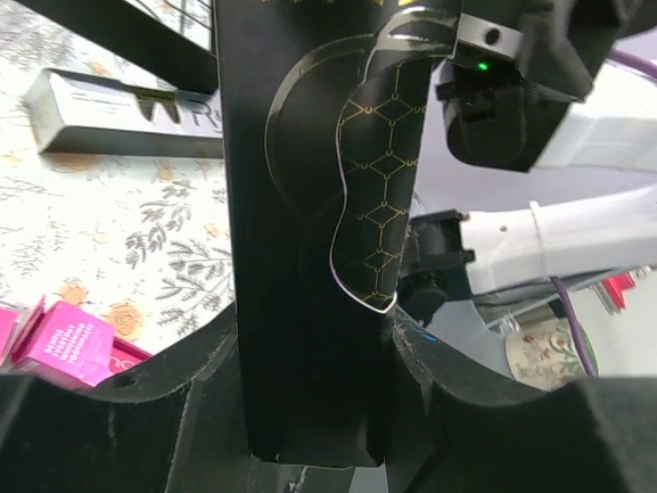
(1) distance from camera to the spot at 547,222, in cm? Round it. Tell me briefly.
Solution: I'd estimate 39 cm.
(2) What's the range from the camera to the spot at 348,432, in cm? Round it. Tell me briefly.
Solution: Around 11 cm.
(3) Depth of the spot at 565,116 from the viewer, in cm? Round it. Tell me briefly.
Solution: About 27 cm.
(4) What's the distance from my viewpoint to the spot at 237,245, in cm? Round it. Tell me briefly.
Solution: It's roughly 9 cm from the lens.
